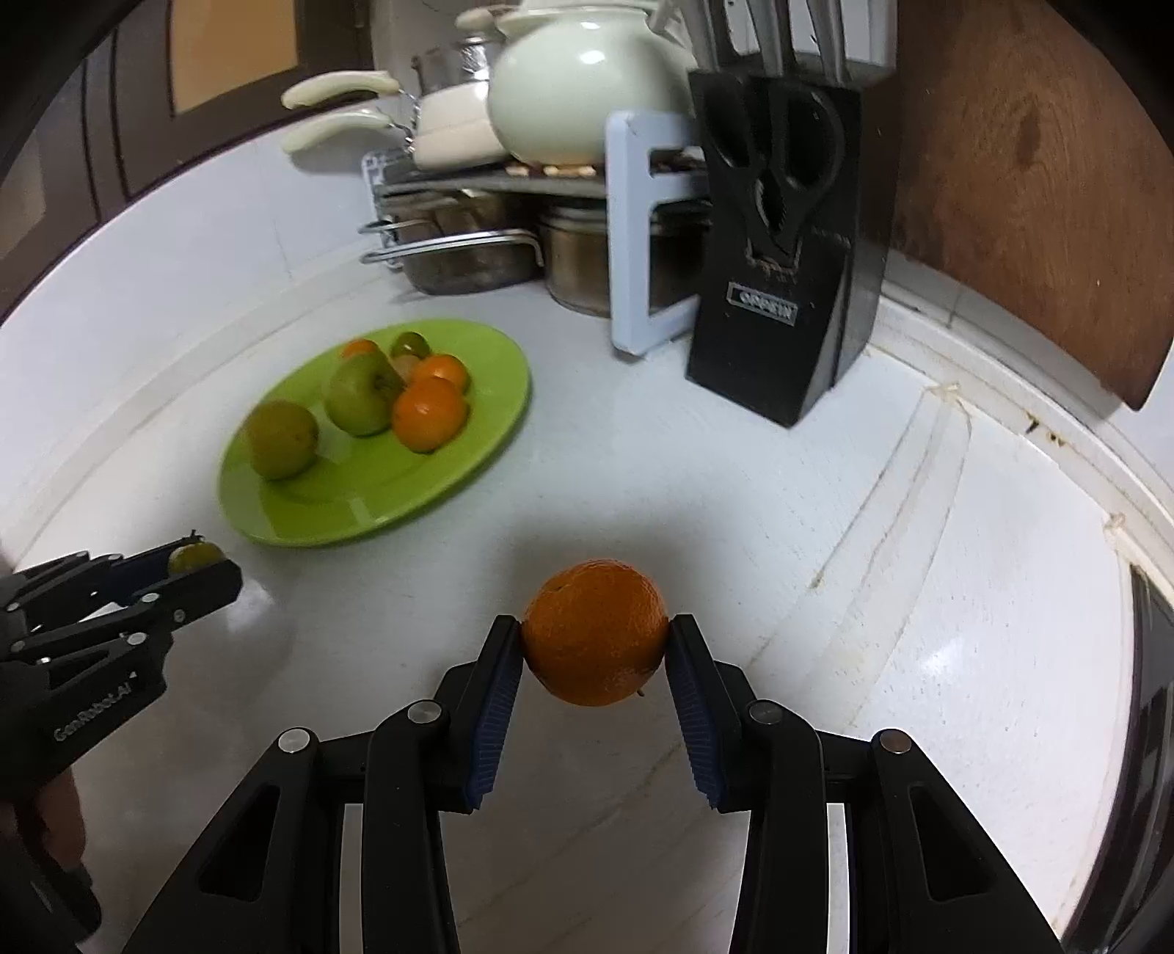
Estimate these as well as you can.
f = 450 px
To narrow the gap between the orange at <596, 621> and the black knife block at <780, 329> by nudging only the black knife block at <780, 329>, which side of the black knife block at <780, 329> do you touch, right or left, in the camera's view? right
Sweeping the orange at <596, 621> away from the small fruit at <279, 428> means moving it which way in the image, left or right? right
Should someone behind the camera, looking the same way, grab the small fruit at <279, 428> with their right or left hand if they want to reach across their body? right
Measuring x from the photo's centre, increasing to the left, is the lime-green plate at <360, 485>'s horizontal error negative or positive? positive
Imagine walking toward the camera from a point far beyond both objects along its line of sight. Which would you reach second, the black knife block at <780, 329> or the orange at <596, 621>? the orange
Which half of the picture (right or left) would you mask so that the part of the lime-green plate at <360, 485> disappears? left
